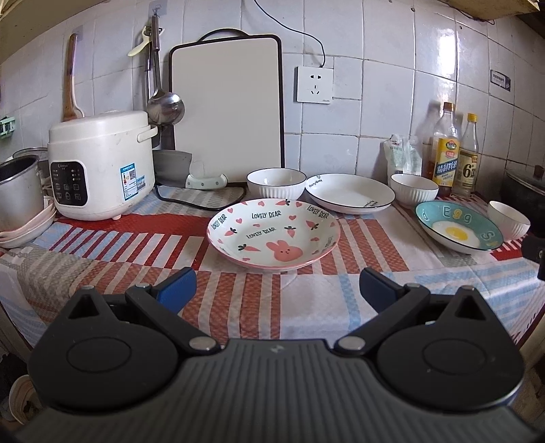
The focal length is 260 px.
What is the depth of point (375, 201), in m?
0.53
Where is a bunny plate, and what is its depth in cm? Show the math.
Pixel: (273, 233)
Edges: (207, 235), (340, 235)
Size in pixels = 340 - 207 = 133 px
Actual size ≈ 19.2 cm
Depth = focal length × actual size / size in pixels = 260 × 19.2 / 133 = 37.5 cm
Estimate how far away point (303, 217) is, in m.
0.44
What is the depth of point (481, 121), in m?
0.56
